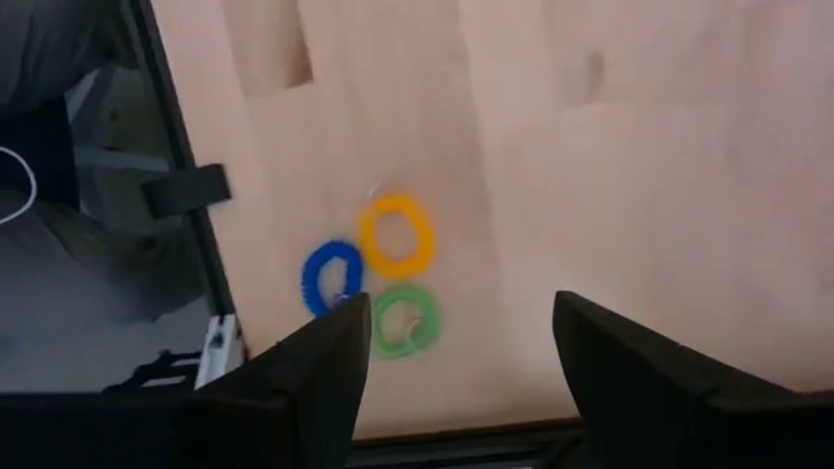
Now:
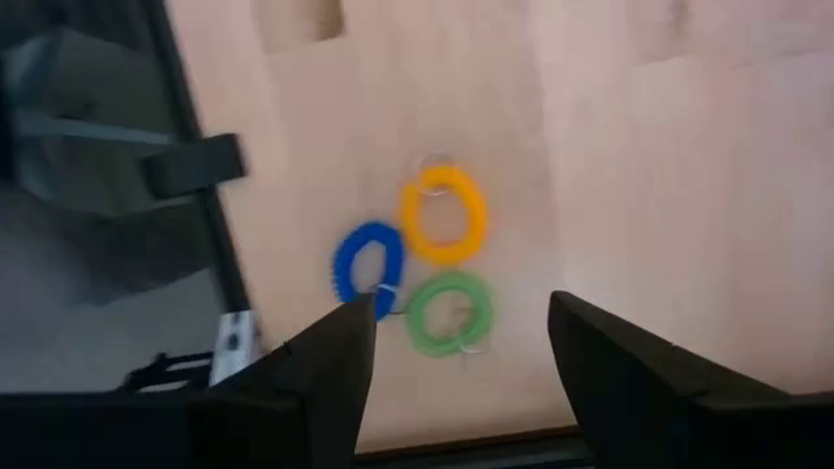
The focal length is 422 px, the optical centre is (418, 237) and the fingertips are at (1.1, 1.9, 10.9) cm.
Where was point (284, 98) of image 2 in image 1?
[262, 134]
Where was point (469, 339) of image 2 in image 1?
[420, 344]
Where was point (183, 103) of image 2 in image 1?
[179, 138]
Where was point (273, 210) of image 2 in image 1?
[252, 229]
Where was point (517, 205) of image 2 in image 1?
[459, 227]
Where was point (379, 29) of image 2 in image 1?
[341, 77]
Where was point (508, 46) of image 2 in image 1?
[450, 93]
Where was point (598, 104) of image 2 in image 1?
[528, 141]
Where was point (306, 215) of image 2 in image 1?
[280, 234]
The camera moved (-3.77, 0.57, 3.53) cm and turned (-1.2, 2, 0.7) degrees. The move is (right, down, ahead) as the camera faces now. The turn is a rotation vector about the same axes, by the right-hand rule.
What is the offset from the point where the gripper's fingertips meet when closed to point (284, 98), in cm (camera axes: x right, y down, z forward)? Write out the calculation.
Same point in image 1: (262, 134)
Lens distortion: small
Corrected for the turn = (262, 134) rotated by (1.2, -2, -0.7) degrees = (243, 125)
Parallax in x = 243 − 284 = -41 px
Pixels from centre = 243 − 418 = -175 px
Depth = (focal length × move right − pixels from centre × move ahead) / parallax = (422 × (-3.77) − (-175) × 3.53) / (-41) = (-1590.94 − (-617.75)) / (-41) = -973.19 / (-41) = 23.7 cm
Right of the camera = (x − centre x) × depth / focal length = (284 − 418) × 23.7 / 422 = -7.5 cm
Down from the camera = (y − centre y) × depth / focal length = (98 − 237) × 23.7 / 422 = -7.8 cm
From the fingertips = (right, down, depth) − fingertips = (-7.5, -7.8, 23.7) − (1.1, 1.9, 10.9) = (-8.6, -9.7, 12.8) cm
Would closing now pinch that exact spot? no
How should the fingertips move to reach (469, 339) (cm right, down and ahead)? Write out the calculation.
Same point in image 1: (420, 344)
Lens distortion: small
Corrected for the turn = (420, 344) rotated by (1.2, -2, -0.7) degrees = (407, 335)
Parallax in x = 407 − 469 = -62 px
Pixels from centre = 407 − 418 = -11 px
Depth = (focal length × move right − pixels from centre × move ahead) / parallax = (422 × (-3.77) − (-11) × 3.53) / (-62) = (-1590.94 − (-38.83)) / (-62) = -1552.11 / (-62) = 25.0 cm
Right of the camera = (x − centre x) × depth / focal length = (469 − 418) × 25.0 / 422 = 3.0 cm
Down from the camera = (y − centre y) × depth / focal length = (339 − 237) × 25.0 / 422 = 6.0 cm
From the fingertips = (right, down, depth) − fingertips = (3.0, 6.0, 25.0) − (1.1, 1.9, 10.9) = (1.9, 4.1, 14.1) cm
Would closing now pinch that exact spot? no
